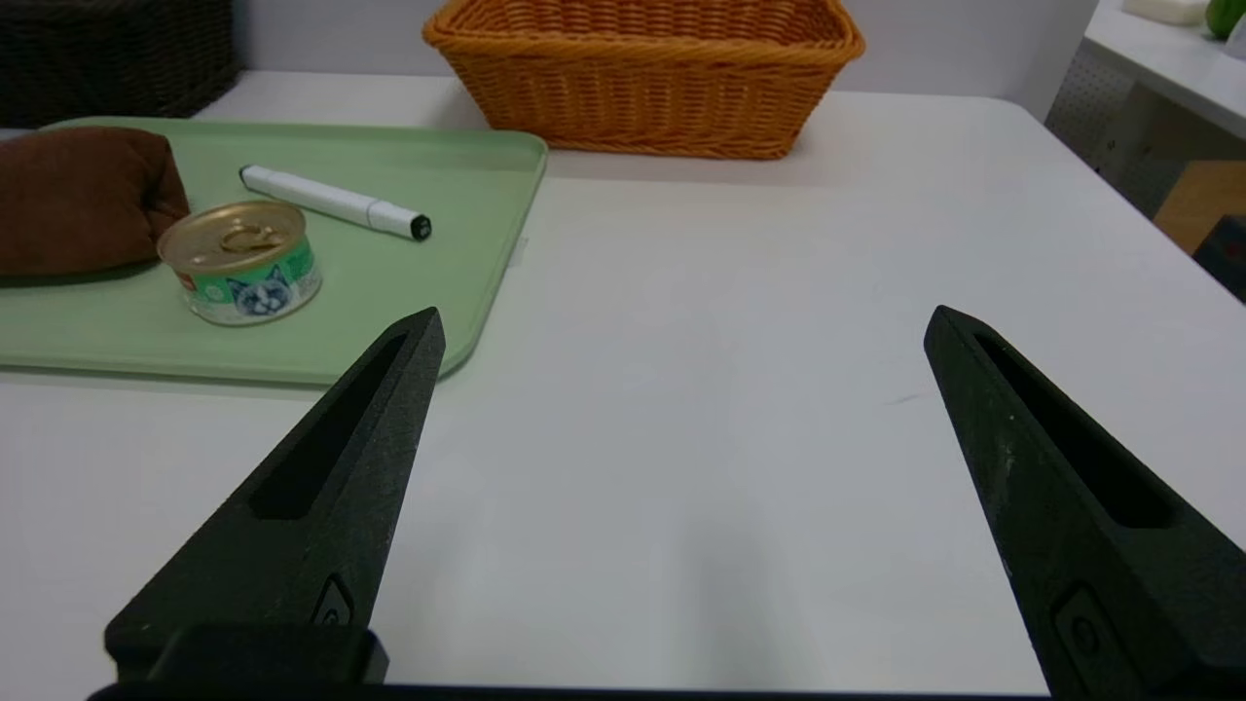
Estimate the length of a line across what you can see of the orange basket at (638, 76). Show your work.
Real size: about 24.9 cm
Edges: (460, 79), (832, 79)
Apparent size = 832 - 460 = 372 px
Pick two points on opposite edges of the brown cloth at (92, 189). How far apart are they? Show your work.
Real size: about 7.8 cm
Edges: (91, 126), (95, 270)
Apparent size = sqrt((95 - 91)^2 + (270 - 126)^2) = 144 px
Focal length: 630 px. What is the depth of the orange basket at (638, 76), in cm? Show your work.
Distance from the camera = focal length * real size / apparent size = 630 * 24.9 / 372 = 42.2 cm
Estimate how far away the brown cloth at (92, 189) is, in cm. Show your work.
Distance from the camera = focal length * real size / apparent size = 630 * 7.8 / 144 = 34.1 cm
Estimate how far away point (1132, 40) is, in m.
0.730
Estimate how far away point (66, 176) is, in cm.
31.9
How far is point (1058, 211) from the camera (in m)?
0.418
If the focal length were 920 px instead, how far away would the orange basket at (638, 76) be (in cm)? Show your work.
Distance from the camera = focal length * real size / apparent size = 920 * 24.9 / 372 = 61.6 cm
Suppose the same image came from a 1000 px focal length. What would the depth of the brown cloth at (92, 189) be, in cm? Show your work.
Distance from the camera = focal length * real size / apparent size = 1000 * 7.8 / 144 = 54.2 cm
